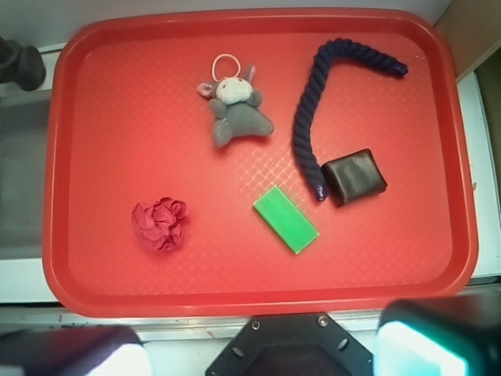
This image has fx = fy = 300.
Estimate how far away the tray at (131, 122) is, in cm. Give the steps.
Real span ≈ 41.4 cm
Opposite edges: (47, 170), (465, 154)
Span in the image = sqrt((465 - 47)^2 + (170 - 154)^2) = 418 px
Distance = focal length * real span / span in the image = 300 * 41.4 / 418 = 29.7 cm
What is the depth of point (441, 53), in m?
0.299
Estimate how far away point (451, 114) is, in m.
0.295
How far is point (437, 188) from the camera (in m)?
0.301
